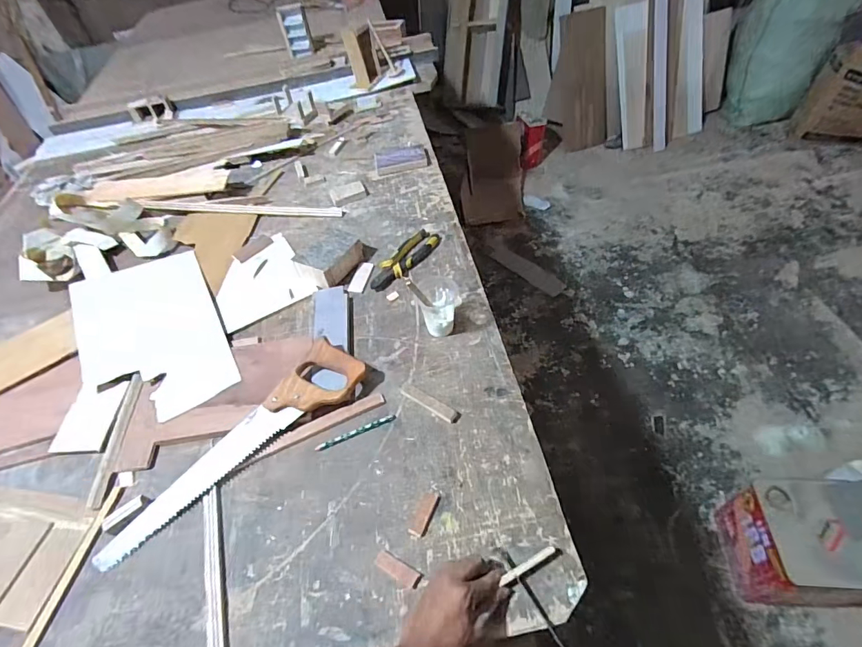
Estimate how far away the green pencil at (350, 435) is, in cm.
67.4
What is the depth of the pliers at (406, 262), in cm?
89.4
